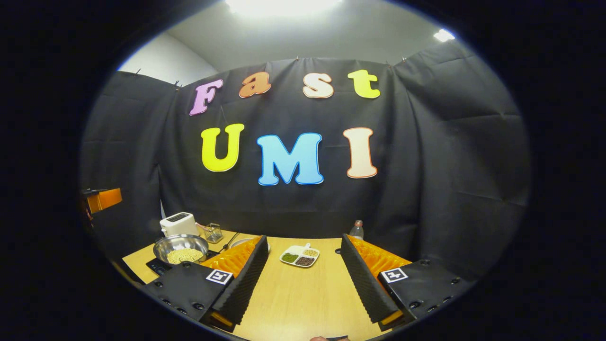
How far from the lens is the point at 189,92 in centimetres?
75.1

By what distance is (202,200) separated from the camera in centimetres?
80.0

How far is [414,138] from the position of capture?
679 millimetres

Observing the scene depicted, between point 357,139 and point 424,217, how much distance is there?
0.62m

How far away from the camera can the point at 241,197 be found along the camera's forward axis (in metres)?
0.82

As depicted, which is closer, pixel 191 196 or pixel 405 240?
pixel 405 240

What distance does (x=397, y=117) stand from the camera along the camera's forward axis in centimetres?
71.7

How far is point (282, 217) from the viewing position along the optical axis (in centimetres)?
81.7

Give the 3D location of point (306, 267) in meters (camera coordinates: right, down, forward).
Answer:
(0.010, 0.441, 0.521)

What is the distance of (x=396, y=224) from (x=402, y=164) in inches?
15.32

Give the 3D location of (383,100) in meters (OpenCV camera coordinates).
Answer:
(0.490, -0.521, 0.741)

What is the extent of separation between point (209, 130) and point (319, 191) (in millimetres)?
809

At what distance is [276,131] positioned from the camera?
0.81 m

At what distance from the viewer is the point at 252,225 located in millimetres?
826

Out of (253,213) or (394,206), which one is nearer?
(394,206)

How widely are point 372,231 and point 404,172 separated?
432mm

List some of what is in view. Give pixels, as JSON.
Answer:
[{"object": "cooktop", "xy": [156, 267]}]
